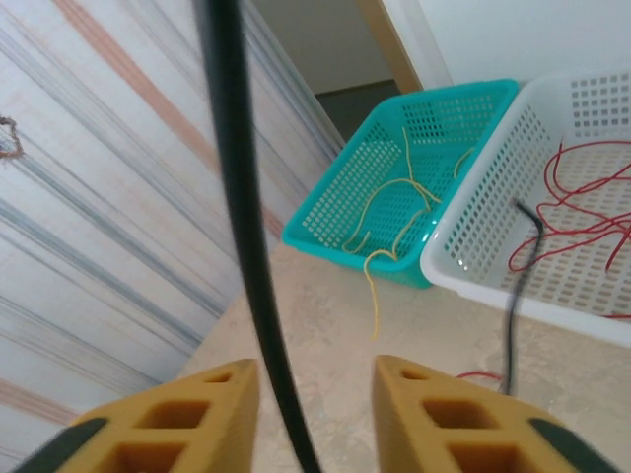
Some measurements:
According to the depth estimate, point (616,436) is 327 mm from the camera.
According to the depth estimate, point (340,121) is 2936 mm from the camera.
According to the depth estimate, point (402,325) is 516 mm from the camera.
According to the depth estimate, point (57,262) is 638 mm from the camera.
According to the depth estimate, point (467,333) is 458 mm from the camera.
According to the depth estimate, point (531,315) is 328 mm from the camera.
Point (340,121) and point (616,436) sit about 2803 mm from each other.
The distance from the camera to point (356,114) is 2867 mm.
